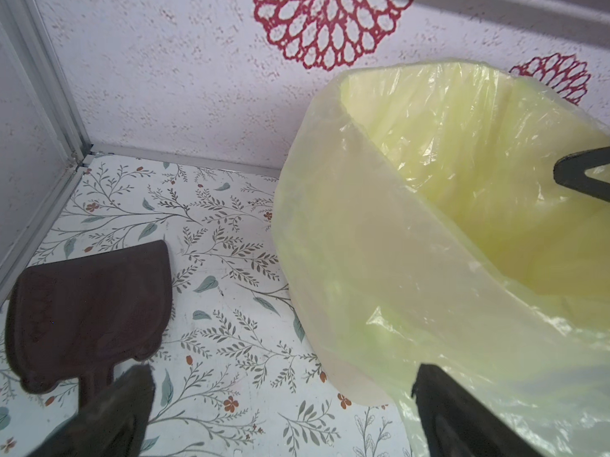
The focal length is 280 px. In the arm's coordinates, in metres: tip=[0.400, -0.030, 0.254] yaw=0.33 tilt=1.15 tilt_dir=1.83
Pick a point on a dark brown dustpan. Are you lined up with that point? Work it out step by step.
Dark brown dustpan: pixel (88, 310)
Where the gripper would land if it went straight down: (243, 439)
Offset right in the picture ≈ -0.188 m
Offset up in the picture ≈ 0.113 m
Picture right, in the arm's axes = (cos(yaw), sin(yaw)) = (cos(0.33), sin(0.33)) = (0.946, 0.324)
Picture up, in the arm's axes = (-sin(yaw), cos(yaw)) = (-0.324, 0.946)
Move = offset right · picture right + offset up · picture up = -0.188 · (0.946, 0.324) + 0.113 · (-0.324, 0.946) = (-0.214, 0.046) m
Target = tip + move = (0.400, -0.030) + (-0.214, 0.046) = (0.186, 0.016) m
Distance to move = √((-0.214)² + 0.046²) = 0.219 m
Lined up (within 0.02 m)? 0.219 ≥ 0.02, so no
